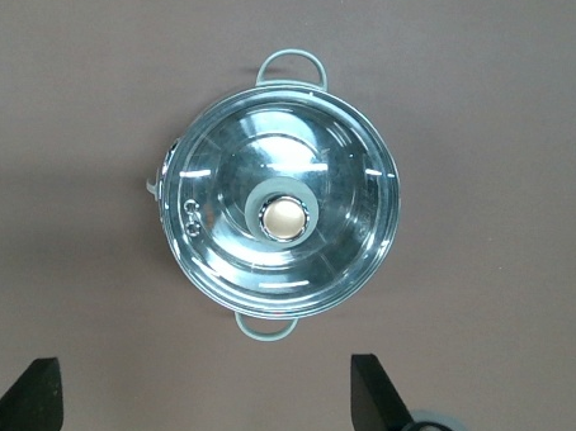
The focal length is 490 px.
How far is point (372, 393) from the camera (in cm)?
12.5
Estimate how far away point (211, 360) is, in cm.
66.2
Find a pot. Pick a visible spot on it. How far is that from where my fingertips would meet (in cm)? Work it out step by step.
Where the fingertips would meet: pixel (206, 364), depth ≈ 16.4 cm
Pot: pixel (277, 189), depth ≈ 45.6 cm
Ahead = object depth - fingertip depth = 45.6 - 16.4 = 29.2 cm
Right of the fingertips ≈ 4.6 cm
Down from the fingertips ≈ -5.6 cm
Total distance = sqrt(ahead^2 + right^2 + down^2) = sqrt(29.2^2 + 4.6^2 + (-5.6)^2) = 30.1 cm
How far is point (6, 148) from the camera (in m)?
0.616
